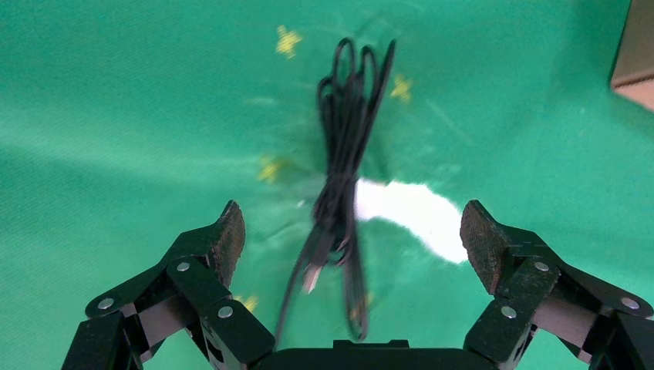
> Say the depth of the spot at pixel (313,324). Report lengths in millimeters. Leave out the unit.
271
